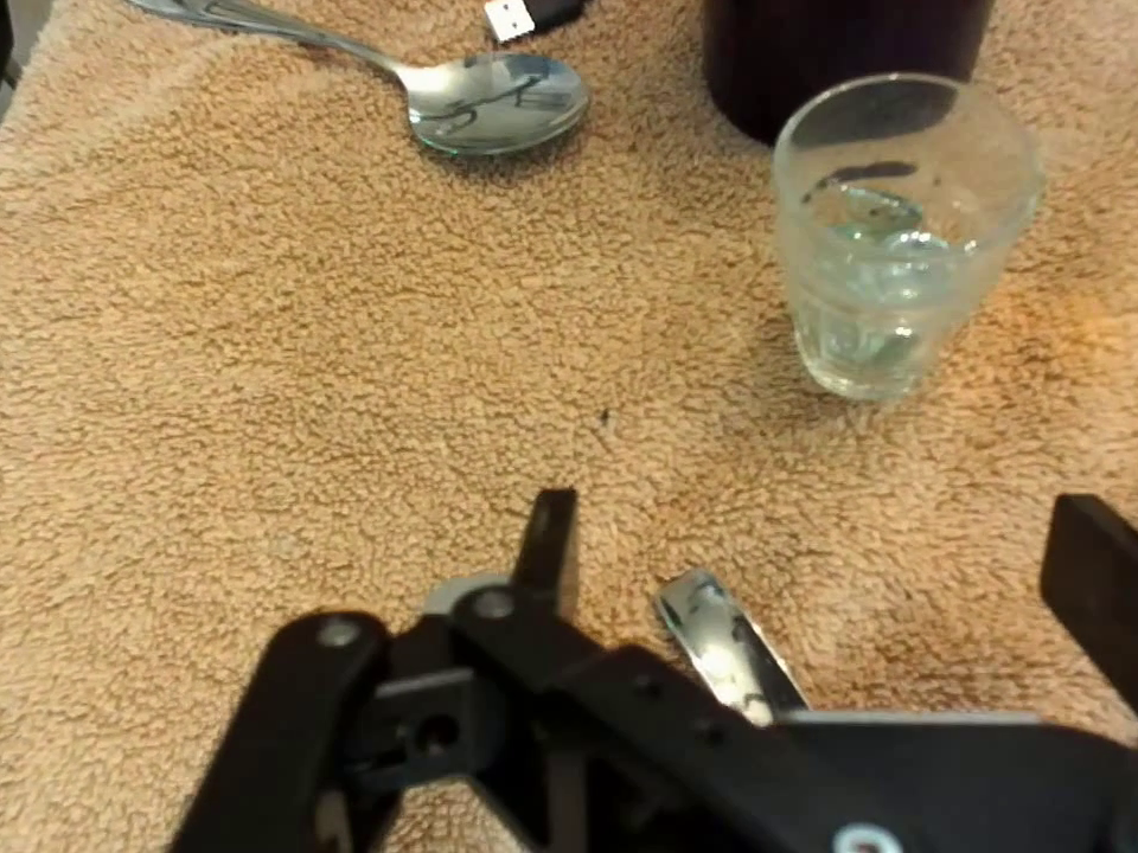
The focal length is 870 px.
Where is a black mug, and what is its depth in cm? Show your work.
Pixel: (787, 49)
Edge pixels: (704, 71), (971, 71)
Size in pixels = 971 - 704 = 267 px
True size ≈ 7.4 cm
Distance = focal length * true size / size in pixels = 870 * 7.4 / 267 = 24.1 cm
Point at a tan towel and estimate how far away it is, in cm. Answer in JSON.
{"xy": [298, 335], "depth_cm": 23.7}
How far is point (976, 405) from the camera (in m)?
0.21
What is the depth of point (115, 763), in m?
0.19
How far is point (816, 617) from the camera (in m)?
0.19
